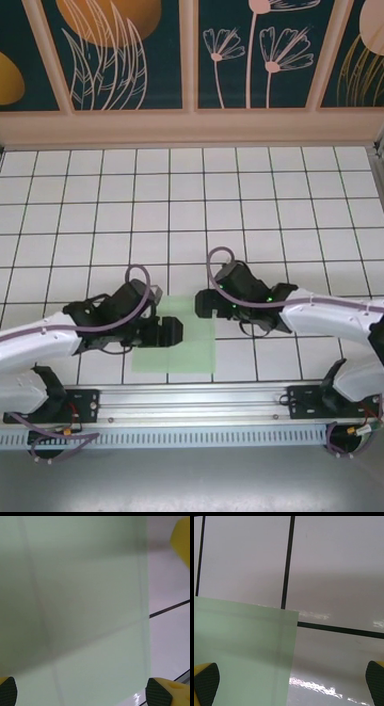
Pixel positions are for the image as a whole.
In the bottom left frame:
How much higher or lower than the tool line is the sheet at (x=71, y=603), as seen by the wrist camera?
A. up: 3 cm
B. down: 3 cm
A.
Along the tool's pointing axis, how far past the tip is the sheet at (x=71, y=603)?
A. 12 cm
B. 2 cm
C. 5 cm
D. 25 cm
C.
